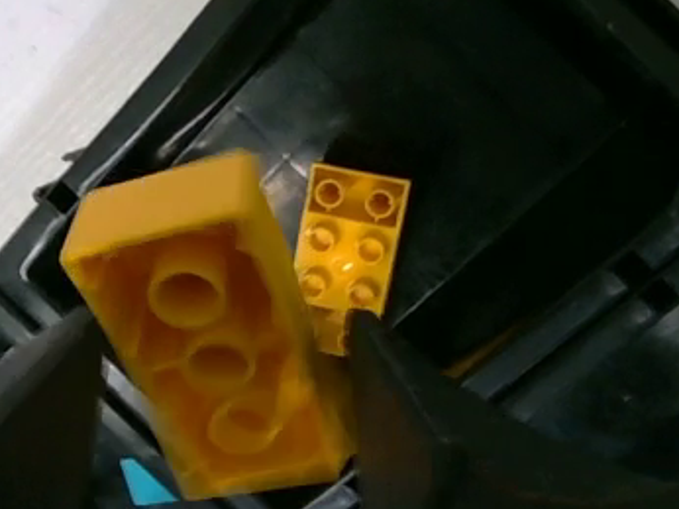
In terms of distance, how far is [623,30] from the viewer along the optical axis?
0.686 feet

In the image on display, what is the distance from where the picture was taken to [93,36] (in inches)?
10.39

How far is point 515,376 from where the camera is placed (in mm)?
198

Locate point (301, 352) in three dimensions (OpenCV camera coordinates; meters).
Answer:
(-0.008, 0.019, 0.147)

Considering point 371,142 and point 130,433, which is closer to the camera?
point 130,433

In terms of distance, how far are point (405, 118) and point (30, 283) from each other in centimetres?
13.1

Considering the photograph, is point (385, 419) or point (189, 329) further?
point (189, 329)

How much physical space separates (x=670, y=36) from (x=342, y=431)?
141mm

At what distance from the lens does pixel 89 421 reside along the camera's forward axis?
0.408 ft

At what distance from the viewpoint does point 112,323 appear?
13.7 centimetres

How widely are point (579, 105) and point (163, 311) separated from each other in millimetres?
169

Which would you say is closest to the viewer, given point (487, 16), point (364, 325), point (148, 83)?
point (364, 325)

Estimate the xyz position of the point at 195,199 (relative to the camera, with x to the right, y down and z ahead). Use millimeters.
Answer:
(-26, -10, 134)

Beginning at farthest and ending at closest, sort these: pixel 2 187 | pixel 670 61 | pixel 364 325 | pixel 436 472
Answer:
pixel 2 187
pixel 670 61
pixel 364 325
pixel 436 472

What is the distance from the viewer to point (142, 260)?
0.446ft

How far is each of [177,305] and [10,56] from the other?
7.09 inches

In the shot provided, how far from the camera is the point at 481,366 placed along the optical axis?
0.654ft

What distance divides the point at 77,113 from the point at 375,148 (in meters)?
0.110

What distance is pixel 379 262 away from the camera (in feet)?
0.799

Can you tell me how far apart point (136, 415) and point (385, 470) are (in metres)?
0.139

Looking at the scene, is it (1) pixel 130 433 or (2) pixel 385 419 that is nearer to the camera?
(2) pixel 385 419

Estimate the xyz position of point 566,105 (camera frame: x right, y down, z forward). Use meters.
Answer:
(0.071, -0.048, 0.253)

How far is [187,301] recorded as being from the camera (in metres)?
0.138
